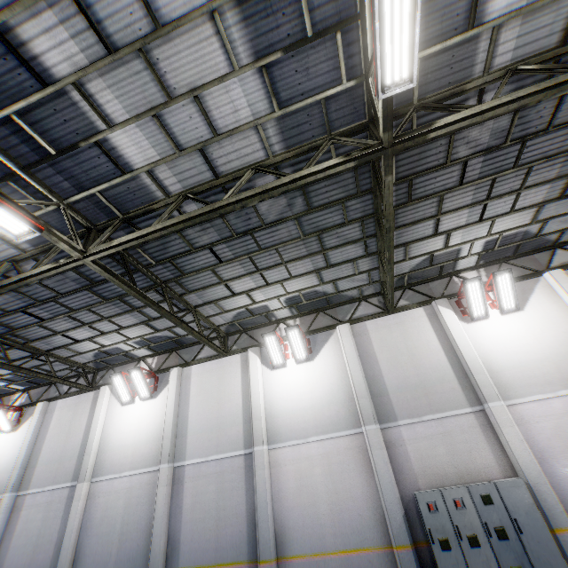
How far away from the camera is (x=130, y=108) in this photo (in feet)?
18.5

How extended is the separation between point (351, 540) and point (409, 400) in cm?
451

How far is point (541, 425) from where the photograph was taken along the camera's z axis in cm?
848

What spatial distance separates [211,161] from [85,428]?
14.1m

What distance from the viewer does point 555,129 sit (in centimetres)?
707

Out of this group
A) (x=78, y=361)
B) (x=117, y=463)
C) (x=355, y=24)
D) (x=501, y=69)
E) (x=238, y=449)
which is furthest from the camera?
(x=78, y=361)

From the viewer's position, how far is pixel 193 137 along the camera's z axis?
622cm

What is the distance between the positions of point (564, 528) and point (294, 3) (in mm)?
13053

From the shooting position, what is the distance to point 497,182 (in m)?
8.30

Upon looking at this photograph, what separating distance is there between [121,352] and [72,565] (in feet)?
25.7

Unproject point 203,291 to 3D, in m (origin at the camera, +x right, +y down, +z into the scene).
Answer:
(-3.06, 0.29, 10.82)

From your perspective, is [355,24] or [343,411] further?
[343,411]

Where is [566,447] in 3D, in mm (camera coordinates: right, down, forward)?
(8025, 4649, 8062)

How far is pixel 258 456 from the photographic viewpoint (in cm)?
1023

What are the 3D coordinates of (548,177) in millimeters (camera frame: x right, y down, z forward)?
(7815, -3139, 8406)

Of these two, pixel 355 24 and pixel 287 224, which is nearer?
pixel 355 24

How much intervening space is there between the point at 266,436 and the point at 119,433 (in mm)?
7106

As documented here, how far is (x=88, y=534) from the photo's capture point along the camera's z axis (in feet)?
35.7

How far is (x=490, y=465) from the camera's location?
8367 mm

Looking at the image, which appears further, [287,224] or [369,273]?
[369,273]

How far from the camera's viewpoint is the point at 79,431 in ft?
44.1

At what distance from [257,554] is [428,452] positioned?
6.27 m

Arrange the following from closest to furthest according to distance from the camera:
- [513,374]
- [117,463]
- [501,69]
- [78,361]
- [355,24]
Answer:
[355,24] < [501,69] < [513,374] < [117,463] < [78,361]
